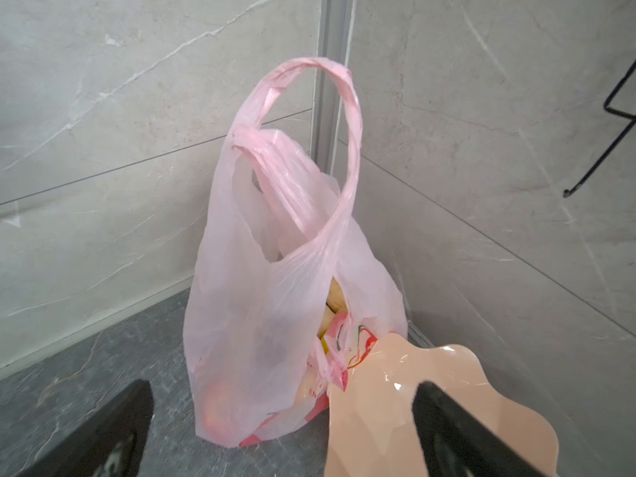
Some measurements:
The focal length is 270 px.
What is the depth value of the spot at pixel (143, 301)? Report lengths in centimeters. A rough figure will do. About 44 cm.
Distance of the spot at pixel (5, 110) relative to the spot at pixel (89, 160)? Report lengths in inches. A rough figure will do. About 3 in.
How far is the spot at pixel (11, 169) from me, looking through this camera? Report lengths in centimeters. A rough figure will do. About 25 cm.
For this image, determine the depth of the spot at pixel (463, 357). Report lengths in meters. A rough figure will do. About 0.37 m.
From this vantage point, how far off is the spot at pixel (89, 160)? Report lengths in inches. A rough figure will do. About 12 in.
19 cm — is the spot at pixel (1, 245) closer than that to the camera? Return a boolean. False
